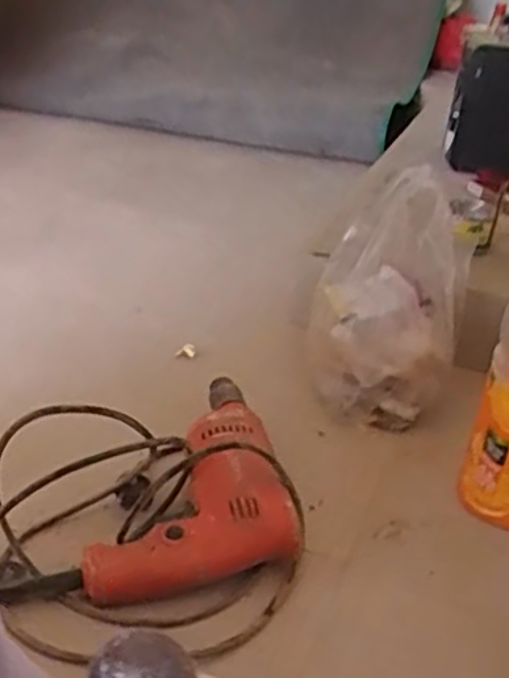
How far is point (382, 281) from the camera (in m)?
0.769
